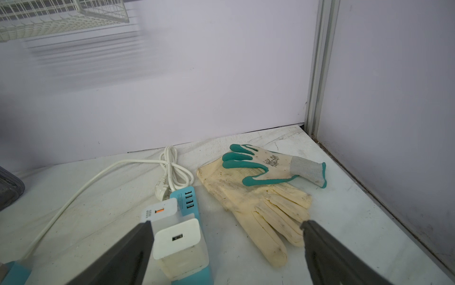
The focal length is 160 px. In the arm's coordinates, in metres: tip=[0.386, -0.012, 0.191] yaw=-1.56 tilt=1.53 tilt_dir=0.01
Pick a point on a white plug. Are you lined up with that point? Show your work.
White plug: pixel (177, 239)
Going straight down, the gripper lands: below the picture
Gap right in the picture ≈ -0.067 m
Gap up in the picture ≈ 0.052 m
Picture right, in the arm's axes = (cos(yaw), sin(yaw)) = (cos(-1.56), sin(-1.56)) = (0.011, -1.000)
Picture up, in the arm's axes = (-sin(yaw), cos(yaw)) = (1.000, 0.011)
Move = gap right × picture right + gap up × picture up = -0.067 × (0.011, -1.000) + 0.052 × (1.000, 0.011) = (0.051, 0.068) m
Goal = tip + move = (0.386, -0.012) + (0.051, 0.068) = (0.437, 0.056) m
Distance to move = √(0.051² + 0.068²) = 0.085 m
Lined up (within 0.02 m)? 0.085 ≥ 0.02, so no
